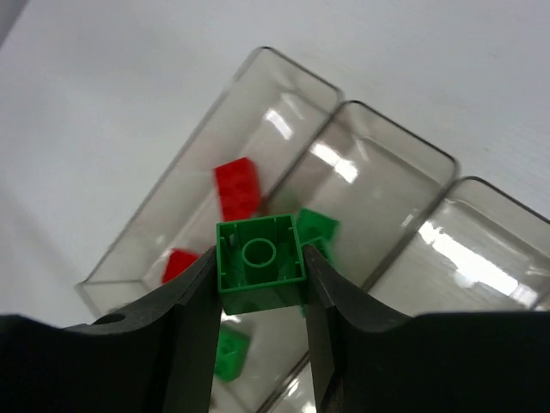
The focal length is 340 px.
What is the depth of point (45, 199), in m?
0.382
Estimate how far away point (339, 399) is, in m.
0.071
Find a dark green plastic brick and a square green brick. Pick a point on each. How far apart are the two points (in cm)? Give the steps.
Dark green plastic brick: pixel (260, 260), depth: about 13.7 cm
Square green brick: pixel (314, 224), depth: about 24.4 cm
Difference in the image plane: about 3.5 cm
Depth difference = 24.4 - 13.7 = 10.7 cm
Distance = sqrt(difference in the image plane^2 + depth difference^2) = sqrt(3.5^2 + 10.7^2) = 11.3 cm
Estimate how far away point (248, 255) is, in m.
0.132
